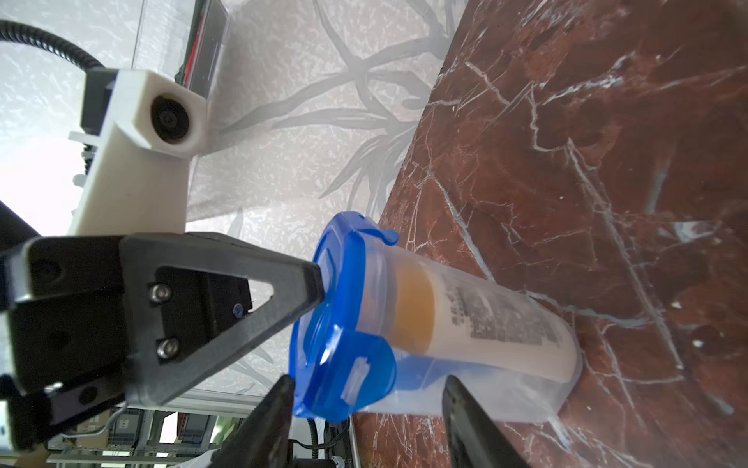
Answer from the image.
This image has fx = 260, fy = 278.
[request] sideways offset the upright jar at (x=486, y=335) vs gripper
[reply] 2.2 inches to the right
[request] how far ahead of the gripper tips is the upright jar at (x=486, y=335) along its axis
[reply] 1.1 inches
